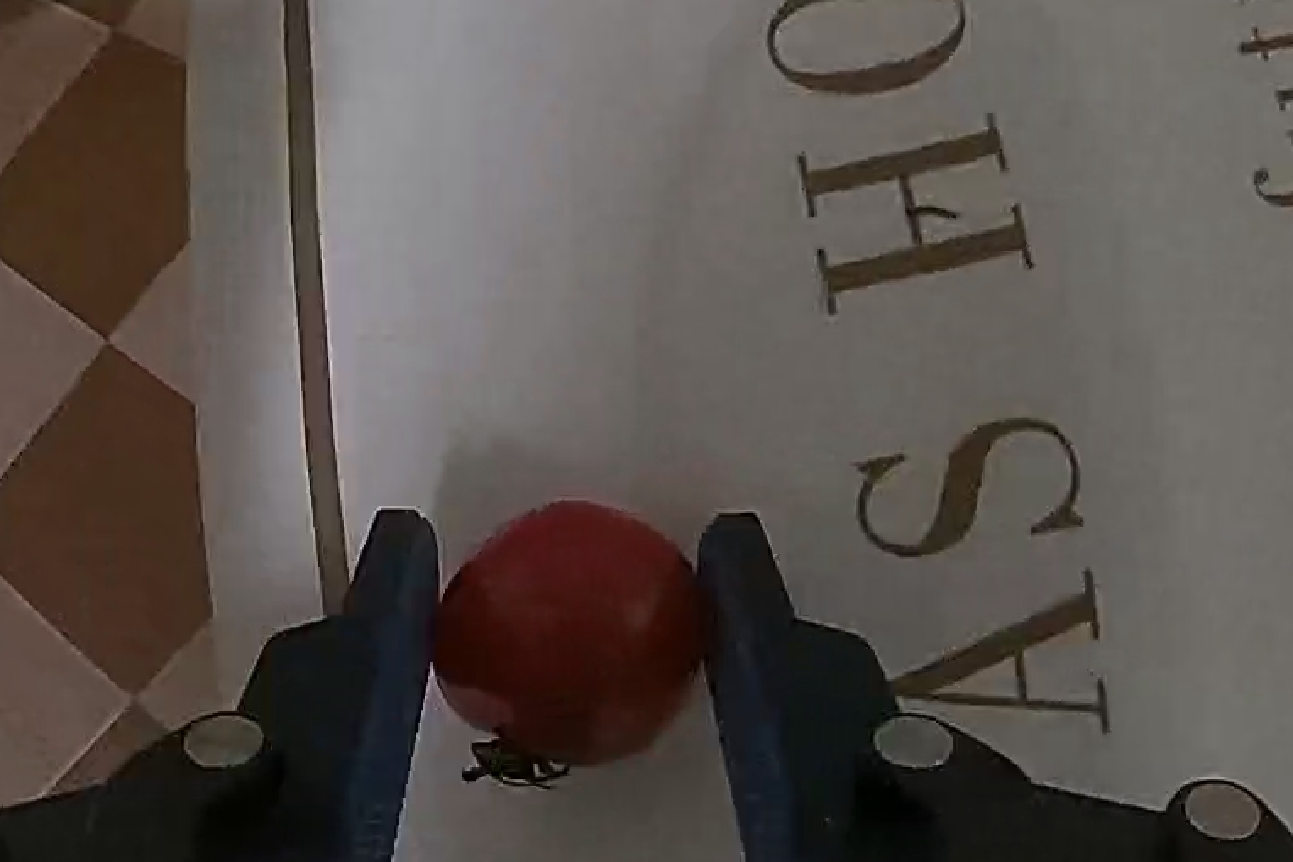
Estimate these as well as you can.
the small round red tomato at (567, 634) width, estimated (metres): 0.030
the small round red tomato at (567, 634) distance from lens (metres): 0.109
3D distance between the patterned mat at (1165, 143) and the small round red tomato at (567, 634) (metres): 0.100
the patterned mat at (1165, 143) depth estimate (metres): 0.125
